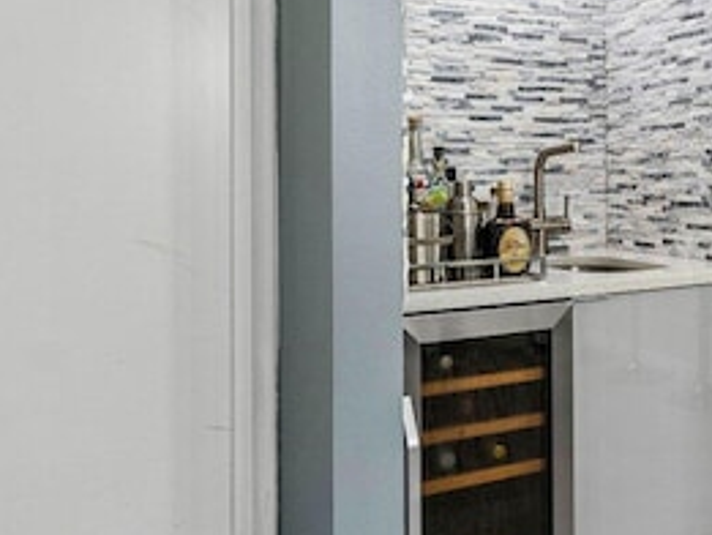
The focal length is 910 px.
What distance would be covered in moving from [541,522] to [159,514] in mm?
806

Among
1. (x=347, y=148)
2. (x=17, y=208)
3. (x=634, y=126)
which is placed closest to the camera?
(x=347, y=148)

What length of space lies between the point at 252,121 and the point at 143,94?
0.22 meters

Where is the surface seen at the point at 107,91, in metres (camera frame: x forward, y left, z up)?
(1.95, 0.49, 0.36)

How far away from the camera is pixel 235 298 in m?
2.04

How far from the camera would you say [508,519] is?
2000 millimetres

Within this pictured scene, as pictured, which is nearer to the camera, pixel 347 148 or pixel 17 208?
pixel 347 148

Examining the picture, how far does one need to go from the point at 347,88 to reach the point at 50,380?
86cm

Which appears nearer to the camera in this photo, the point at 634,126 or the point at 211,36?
the point at 211,36

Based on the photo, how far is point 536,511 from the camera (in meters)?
2.01

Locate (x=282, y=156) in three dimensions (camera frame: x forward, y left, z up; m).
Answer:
(1.96, 0.14, 0.24)

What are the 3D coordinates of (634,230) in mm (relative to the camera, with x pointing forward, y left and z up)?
(2650, -843, 109)

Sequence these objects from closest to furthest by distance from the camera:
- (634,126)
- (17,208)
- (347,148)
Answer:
(347,148) < (17,208) < (634,126)

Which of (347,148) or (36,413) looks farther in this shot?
(36,413)

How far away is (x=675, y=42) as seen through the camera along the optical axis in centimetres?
241

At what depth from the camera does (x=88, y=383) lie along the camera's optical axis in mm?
2002

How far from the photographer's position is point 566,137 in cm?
276

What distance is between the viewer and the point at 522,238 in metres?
2.10

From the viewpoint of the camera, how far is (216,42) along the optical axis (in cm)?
199

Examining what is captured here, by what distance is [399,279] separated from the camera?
1703 millimetres

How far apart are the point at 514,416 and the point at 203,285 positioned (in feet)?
2.37

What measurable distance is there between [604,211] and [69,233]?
1.59 meters

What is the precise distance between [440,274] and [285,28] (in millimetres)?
649
